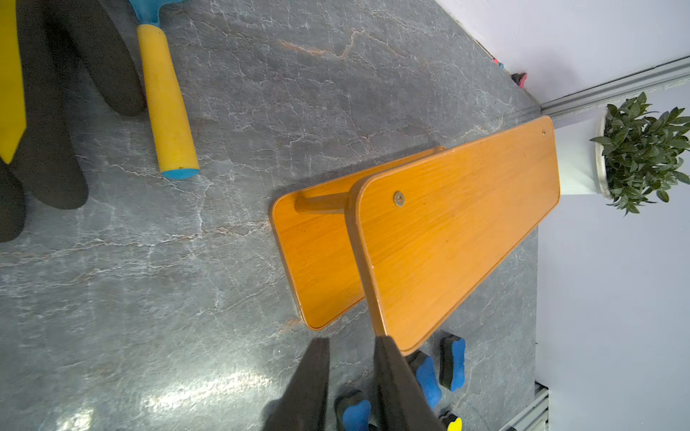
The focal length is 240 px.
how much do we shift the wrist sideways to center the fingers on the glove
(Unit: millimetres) 172 mm left.
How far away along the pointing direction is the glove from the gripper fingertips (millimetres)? 74 mm.
